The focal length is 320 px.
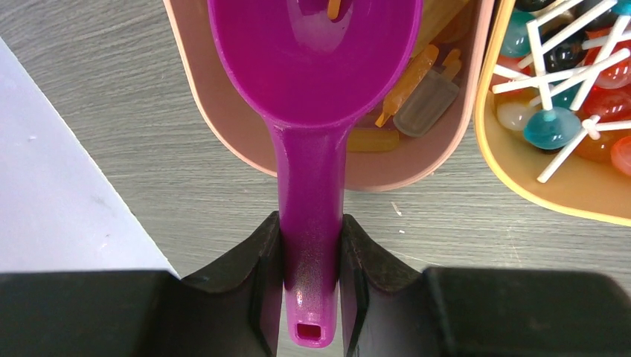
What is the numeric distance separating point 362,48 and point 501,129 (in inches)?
2.39

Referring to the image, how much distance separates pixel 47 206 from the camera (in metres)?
0.308

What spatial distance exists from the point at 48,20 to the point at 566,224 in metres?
0.305

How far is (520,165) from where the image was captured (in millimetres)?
108

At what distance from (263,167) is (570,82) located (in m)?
0.110

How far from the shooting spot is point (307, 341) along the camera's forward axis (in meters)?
0.136

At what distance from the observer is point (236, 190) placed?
0.730 feet

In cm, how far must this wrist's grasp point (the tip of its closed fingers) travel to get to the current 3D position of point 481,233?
9.4

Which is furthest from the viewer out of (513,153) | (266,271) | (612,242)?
(612,242)

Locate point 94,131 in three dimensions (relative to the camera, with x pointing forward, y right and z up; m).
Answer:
(0.240, -0.166, 0.037)

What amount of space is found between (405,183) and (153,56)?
0.155m

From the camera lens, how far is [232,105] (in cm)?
13.9

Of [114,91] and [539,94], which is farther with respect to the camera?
[114,91]

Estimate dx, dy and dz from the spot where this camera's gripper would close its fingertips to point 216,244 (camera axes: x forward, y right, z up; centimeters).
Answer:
(12.6, -8.3, -3.7)

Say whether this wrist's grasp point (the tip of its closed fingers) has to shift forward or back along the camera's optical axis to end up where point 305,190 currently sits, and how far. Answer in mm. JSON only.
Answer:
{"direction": "back", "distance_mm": 41}

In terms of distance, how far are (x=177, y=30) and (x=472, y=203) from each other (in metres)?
0.151

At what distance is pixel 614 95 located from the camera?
102 mm

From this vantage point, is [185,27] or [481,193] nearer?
[185,27]

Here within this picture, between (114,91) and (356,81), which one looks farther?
(114,91)

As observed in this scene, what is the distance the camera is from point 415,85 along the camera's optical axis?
117 mm

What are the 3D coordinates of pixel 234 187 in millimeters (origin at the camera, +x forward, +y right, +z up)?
(221, -55, -4)

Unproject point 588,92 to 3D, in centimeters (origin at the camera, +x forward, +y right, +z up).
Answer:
(10.3, 8.9, 2.9)

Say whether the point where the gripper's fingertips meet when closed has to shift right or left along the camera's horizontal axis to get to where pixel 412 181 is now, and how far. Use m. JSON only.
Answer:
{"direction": "right", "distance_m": 0.037}

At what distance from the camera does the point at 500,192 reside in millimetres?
153

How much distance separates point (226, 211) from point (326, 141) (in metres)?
0.161

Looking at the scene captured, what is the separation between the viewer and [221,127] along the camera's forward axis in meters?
0.134

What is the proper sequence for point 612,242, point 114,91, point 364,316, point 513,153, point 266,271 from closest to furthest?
1. point 364,316
2. point 266,271
3. point 513,153
4. point 612,242
5. point 114,91
